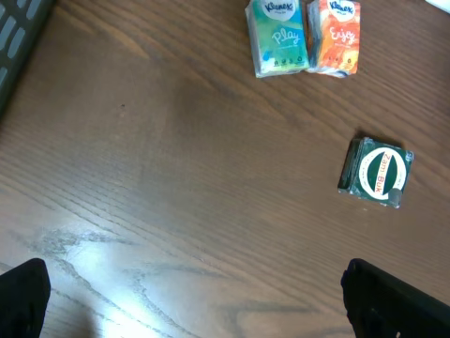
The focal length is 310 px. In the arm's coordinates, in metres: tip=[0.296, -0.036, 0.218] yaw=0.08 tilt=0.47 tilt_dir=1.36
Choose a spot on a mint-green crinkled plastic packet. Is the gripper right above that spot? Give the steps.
Mint-green crinkled plastic packet: at (277, 40)
Going straight down, the gripper lands at: (160, 199)
Offset right in the image: about 0.111 m
Offset up in the image: about 0.160 m
Image right, in the arm's axes = (cos(yaw), sin(yaw)) = (cos(0.08), sin(0.08)) = (0.997, 0.080)
Image up, in the arm's axes = (-sin(yaw), cos(yaw)) = (-0.080, 0.997)
Move = offset right * image right + offset up * image up = 0.111 * (0.997, 0.080) + 0.160 * (-0.080, 0.997) = (0.098, 0.168) m
Goal = tip + move = (0.296, -0.036) + (0.098, 0.168) = (0.394, 0.132) m
Length of the move = sqrt(0.098^2 + 0.168^2) = 0.194 m
Lined up (within 0.02 m)? 0.194 >= 0.02, so no
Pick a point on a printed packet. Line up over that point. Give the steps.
Printed packet: at (334, 14)
Going straight down, the gripper lands at: (160, 199)
Offset right in the image: about 0.168 m
Offset up in the image: about 0.188 m
Image right, in the arm's axes = (cos(yaw), sin(yaw)) = (cos(0.08), sin(0.08)) = (0.997, 0.080)
Image up, in the arm's axes = (-sin(yaw), cos(yaw)) = (-0.080, 0.997)
Move = offset right * image right + offset up * image up = 0.168 * (0.997, 0.080) + 0.188 * (-0.080, 0.997) = (0.152, 0.201) m
Goal = tip + move = (0.296, -0.036) + (0.152, 0.201) = (0.448, 0.165) m
Length of the move = sqrt(0.152^2 + 0.201^2) = 0.252 m
Lined up to begin with (within 0.02 m)? 0.252 >= 0.02, so no
